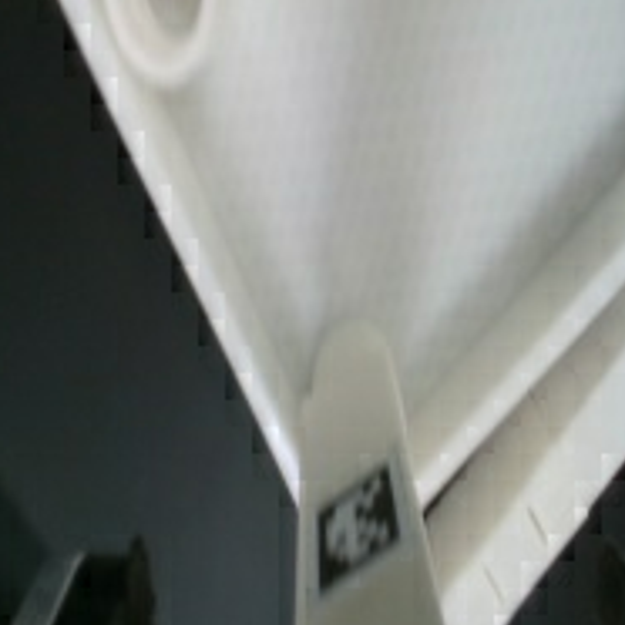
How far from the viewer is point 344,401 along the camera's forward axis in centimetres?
16.4

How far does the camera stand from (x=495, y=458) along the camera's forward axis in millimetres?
199

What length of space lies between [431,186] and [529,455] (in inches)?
2.55

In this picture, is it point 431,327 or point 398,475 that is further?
point 431,327

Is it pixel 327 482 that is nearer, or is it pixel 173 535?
pixel 327 482

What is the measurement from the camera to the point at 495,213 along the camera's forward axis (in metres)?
0.19

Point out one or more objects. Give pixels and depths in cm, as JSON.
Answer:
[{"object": "leg", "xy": [361, 482], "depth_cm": 12.7}, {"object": "empty round socket", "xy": [159, 11], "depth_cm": 18.0}]

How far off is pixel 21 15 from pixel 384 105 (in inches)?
4.85

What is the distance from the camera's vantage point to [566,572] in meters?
0.22

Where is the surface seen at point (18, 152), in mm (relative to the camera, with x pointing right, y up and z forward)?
(-102, 31, 191)

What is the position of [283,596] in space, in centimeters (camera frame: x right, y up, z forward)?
(-1.2, -6.7, 22.5)

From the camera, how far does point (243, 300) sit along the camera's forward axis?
7.29 inches

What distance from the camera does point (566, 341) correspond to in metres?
0.17

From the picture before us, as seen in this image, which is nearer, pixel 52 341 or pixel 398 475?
pixel 398 475

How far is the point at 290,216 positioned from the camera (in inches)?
7.60

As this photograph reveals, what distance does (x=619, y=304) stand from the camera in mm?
183

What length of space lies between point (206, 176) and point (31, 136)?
60 mm

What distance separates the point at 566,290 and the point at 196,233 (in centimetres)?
12.2
